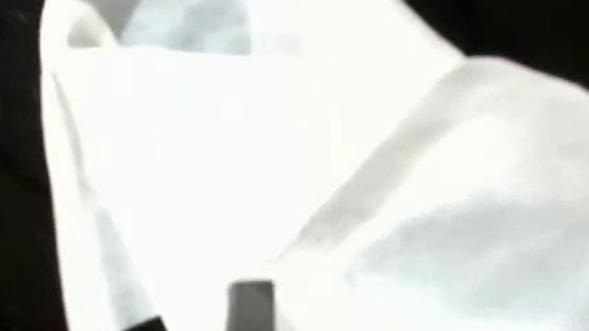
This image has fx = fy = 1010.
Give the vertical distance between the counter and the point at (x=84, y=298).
~0.0 cm.

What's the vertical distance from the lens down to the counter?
~18.4 cm.

